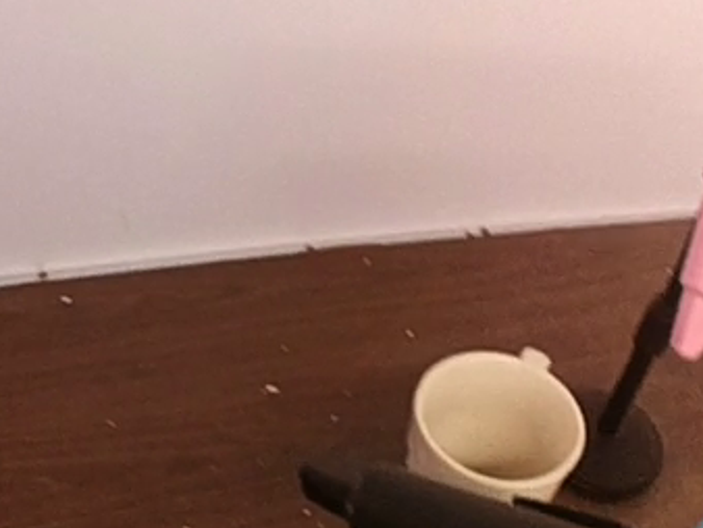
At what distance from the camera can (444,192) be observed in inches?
29.39

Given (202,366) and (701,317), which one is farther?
(202,366)

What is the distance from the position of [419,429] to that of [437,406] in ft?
0.150

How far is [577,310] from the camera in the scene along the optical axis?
0.659m

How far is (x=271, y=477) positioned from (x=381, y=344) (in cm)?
16.9

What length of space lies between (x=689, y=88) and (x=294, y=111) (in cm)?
48.9

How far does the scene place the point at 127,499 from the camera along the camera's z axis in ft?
1.439

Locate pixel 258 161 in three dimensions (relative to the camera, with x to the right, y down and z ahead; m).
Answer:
(-0.087, -0.098, 0.657)

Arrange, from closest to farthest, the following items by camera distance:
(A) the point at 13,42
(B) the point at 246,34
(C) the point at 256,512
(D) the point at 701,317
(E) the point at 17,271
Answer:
(D) the point at 701,317 < (C) the point at 256,512 < (A) the point at 13,42 < (B) the point at 246,34 < (E) the point at 17,271

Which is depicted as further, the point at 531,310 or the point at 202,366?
the point at 531,310

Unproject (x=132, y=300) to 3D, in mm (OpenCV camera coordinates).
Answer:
(-198, 32, 610)

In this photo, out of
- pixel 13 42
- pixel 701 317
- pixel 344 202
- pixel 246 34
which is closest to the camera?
pixel 701 317

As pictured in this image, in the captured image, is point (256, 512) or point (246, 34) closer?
point (256, 512)

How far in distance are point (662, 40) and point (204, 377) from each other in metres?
0.612

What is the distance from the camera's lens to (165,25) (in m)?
0.556

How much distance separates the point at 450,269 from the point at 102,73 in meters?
0.379

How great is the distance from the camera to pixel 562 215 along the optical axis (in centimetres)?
81.5

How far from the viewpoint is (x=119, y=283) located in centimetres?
62.9

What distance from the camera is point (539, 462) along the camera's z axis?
373mm

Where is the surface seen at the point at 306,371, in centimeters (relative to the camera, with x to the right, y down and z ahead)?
(-3.6, 8.6, 55.9)

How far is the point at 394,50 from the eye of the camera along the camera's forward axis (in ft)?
2.087

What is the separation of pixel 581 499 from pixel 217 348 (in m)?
0.314

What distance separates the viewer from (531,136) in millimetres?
741
